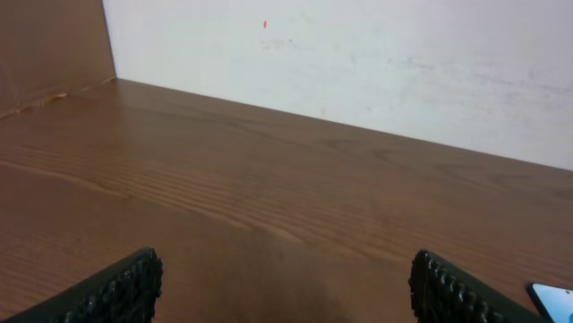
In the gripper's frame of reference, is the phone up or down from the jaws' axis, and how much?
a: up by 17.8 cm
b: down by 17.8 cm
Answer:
b
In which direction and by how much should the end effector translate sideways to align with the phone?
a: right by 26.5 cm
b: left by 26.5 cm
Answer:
a
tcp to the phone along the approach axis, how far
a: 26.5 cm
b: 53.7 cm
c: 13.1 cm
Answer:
c
